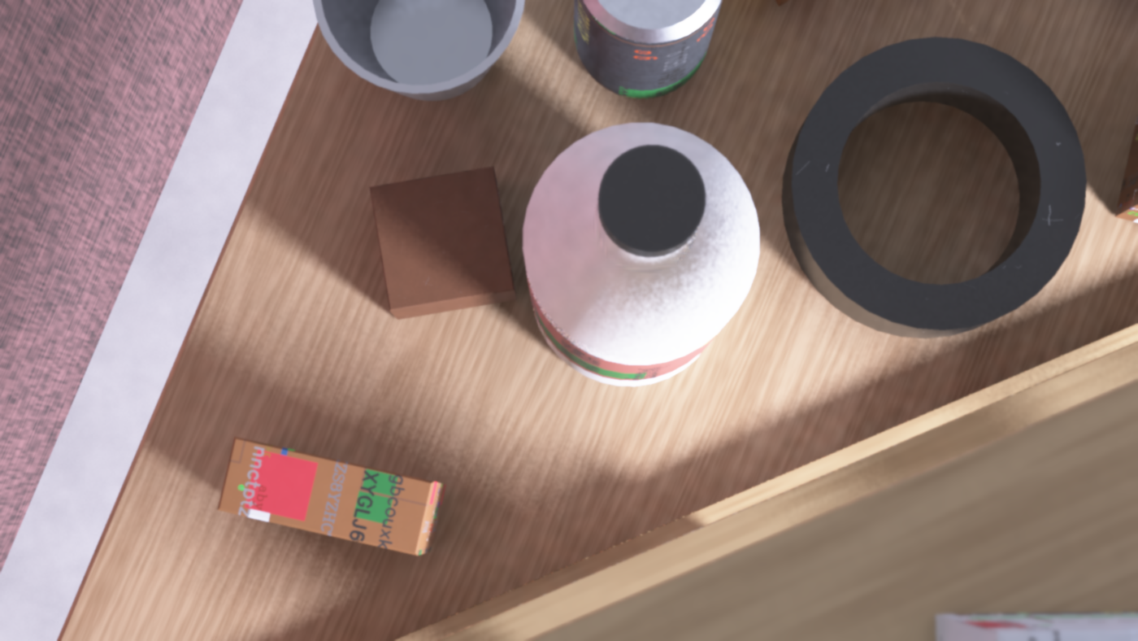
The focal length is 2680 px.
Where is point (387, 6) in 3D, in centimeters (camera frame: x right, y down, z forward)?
(-7.1, -12.3, 105.0)

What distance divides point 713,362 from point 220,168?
0.99 metres

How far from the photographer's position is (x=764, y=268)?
104.6 cm

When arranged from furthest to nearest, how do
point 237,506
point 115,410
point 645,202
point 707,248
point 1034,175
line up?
point 115,410 → point 1034,175 → point 237,506 → point 707,248 → point 645,202

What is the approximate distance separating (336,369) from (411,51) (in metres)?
0.13

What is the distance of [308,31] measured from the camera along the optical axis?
6.511 feet

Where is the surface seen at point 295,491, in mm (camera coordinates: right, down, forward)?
(-96, 60, 946)

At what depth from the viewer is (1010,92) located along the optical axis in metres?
1.00

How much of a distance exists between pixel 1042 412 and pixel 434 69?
36.4 centimetres

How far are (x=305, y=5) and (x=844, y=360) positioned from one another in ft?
3.35

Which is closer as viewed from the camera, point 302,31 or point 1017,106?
point 1017,106

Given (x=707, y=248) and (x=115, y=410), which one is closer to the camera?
(x=707, y=248)

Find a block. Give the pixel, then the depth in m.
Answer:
(443, 243), 1.000 m

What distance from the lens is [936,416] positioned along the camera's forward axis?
1030mm

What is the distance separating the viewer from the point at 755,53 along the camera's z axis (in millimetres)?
1052

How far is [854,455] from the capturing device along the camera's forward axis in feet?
3.38

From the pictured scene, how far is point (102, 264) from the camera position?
1.87 metres

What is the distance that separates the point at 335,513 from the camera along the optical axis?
0.95m
